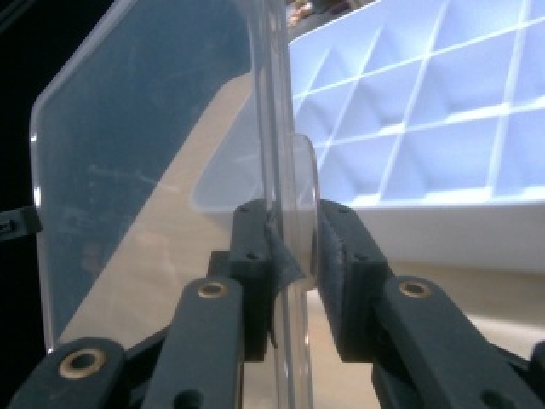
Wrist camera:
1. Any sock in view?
no
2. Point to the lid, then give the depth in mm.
<152, 154>, 232 mm
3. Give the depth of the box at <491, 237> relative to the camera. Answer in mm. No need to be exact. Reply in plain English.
The box at <491, 237> has a depth from the camera of 191 mm.
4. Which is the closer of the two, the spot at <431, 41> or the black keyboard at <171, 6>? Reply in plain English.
I don't see a black keyboard.
